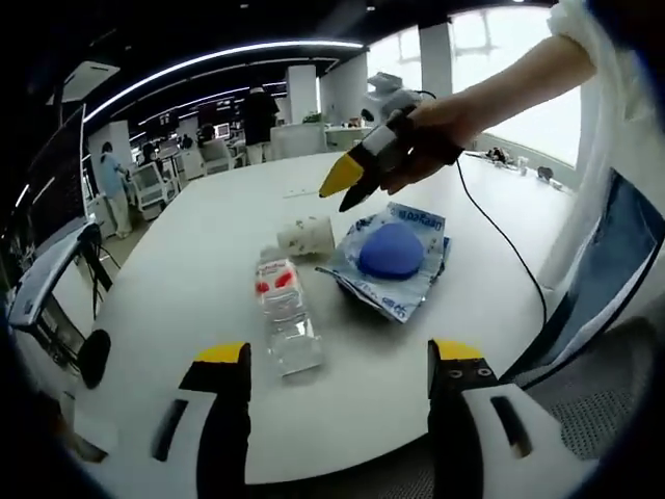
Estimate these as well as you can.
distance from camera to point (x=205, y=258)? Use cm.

Along the camera's viewing axis, point (x=205, y=258) is 35.1 cm out.

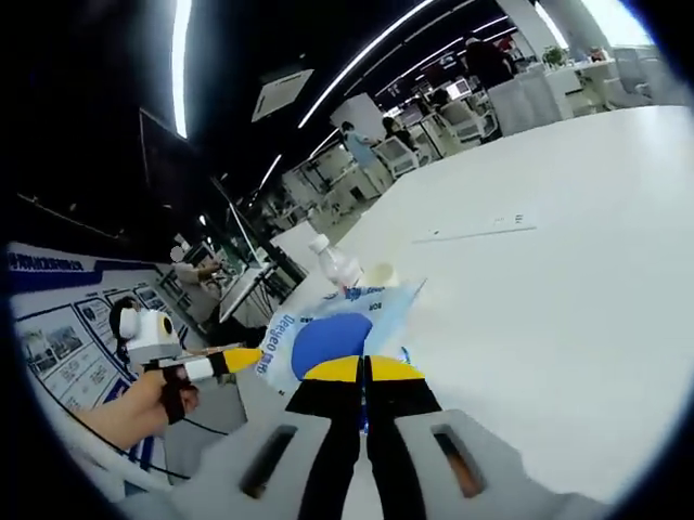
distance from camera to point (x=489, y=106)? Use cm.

Along the camera's viewing axis, point (x=489, y=106) is 201.7 cm out.

